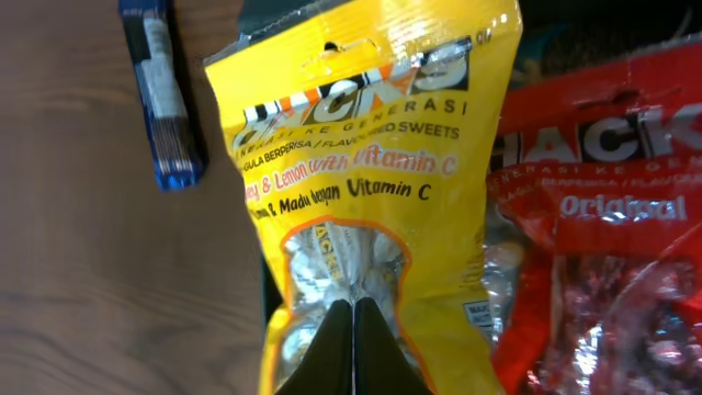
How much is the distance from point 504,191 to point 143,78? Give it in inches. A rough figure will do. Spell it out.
nine inches
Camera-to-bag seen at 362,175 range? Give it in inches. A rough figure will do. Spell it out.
four inches
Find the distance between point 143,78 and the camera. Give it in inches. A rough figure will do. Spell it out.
ten inches
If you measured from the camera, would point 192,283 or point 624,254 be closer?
point 624,254
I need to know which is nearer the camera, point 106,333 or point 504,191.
point 504,191
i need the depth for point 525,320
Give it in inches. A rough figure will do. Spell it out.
five inches
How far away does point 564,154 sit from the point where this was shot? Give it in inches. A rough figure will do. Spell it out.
five inches
